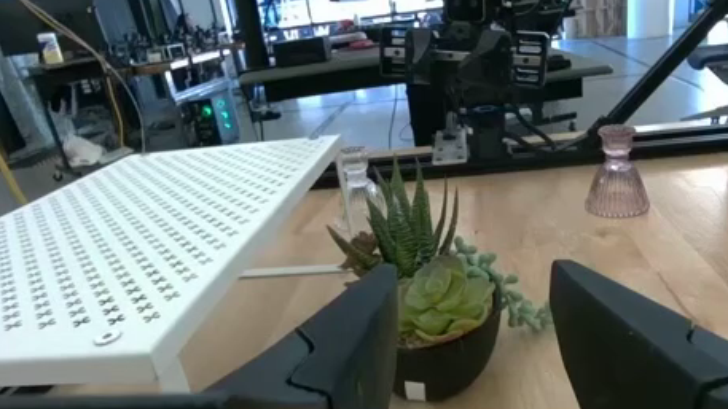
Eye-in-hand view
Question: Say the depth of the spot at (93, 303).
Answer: approx. 24.4 cm

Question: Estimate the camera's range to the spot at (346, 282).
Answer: approx. 49.3 cm

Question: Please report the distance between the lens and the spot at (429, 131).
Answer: approx. 110.8 cm

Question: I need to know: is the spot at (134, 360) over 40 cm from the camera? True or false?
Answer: false

